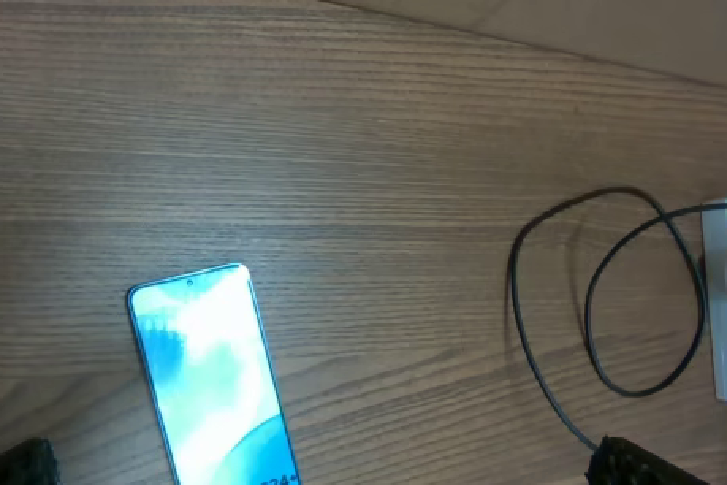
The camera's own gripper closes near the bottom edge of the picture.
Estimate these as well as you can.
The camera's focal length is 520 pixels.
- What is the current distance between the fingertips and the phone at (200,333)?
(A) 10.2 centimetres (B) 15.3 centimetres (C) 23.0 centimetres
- (C)
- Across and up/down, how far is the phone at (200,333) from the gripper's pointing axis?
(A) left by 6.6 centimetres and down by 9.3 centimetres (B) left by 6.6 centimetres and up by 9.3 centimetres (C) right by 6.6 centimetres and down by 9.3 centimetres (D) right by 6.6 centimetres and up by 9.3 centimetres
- (A)
